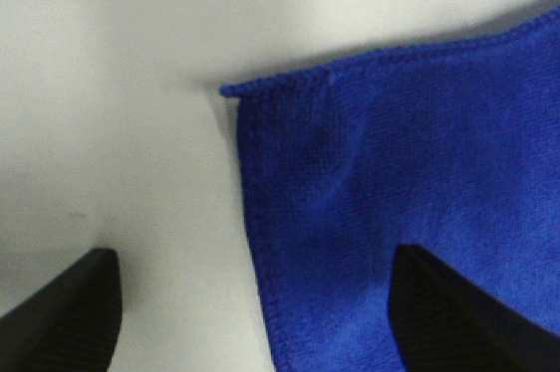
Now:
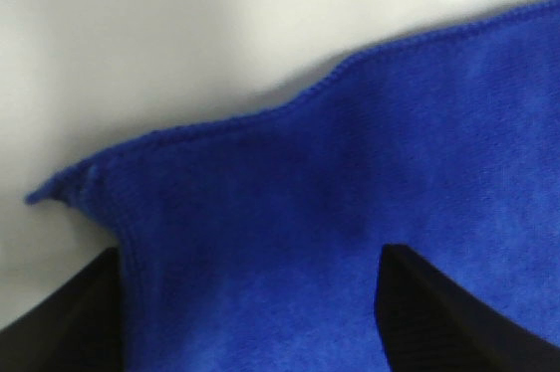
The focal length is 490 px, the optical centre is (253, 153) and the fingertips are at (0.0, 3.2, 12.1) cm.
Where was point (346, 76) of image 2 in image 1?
out of view
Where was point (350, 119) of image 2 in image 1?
out of view
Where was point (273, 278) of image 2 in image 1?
[471, 215]
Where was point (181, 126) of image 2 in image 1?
[402, 47]
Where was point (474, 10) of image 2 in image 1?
out of view
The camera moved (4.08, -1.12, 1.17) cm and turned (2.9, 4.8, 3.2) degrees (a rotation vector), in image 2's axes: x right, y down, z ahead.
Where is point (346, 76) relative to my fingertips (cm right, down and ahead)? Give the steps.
Match in image 1: out of view, so can't triangulate
Depth by eye ≈ 12.5 cm
Right of the camera = (x − centre x) × depth / focal length = (346 − 253) × 12.5 / 490 = 2.4 cm
Down from the camera = (y − centre y) × depth / focal length = (76 − 153) × 12.5 / 490 = -2.0 cm
Offset = (right, down, depth) − fingertips = (2.4, -2.0, 12.5) − (0.0, 3.2, 12.1) = (2.4, -5.2, 0.4) cm
If I closed now, would that point be between the fingertips? no
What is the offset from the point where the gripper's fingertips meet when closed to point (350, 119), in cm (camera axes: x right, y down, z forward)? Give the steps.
Match in image 1: out of view, so can't triangulate
Depth by eye ≈ 12.7 cm
Right of the camera = (x − centre x) × depth / focal length = (350 − 253) × 12.7 / 490 = 2.5 cm
Down from the camera = (y − centre y) × depth / focal length = (119 − 153) × 12.7 / 490 = -0.9 cm
Offset = (right, down, depth) − fingertips = (2.5, -0.9, 12.7) − (0.0, 3.2, 12.1) = (2.5, -4.1, 0.6) cm
If I closed now, would that point be between the fingertips? no
